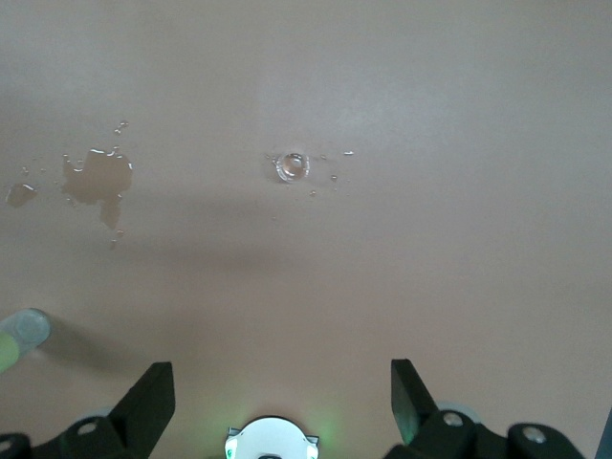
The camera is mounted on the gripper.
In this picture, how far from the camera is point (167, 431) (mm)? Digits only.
755
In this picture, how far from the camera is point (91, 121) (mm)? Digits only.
618
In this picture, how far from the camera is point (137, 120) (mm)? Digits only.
620
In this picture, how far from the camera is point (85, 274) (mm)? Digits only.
678
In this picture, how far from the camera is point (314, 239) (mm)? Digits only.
671
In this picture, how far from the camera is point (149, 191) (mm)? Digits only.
647
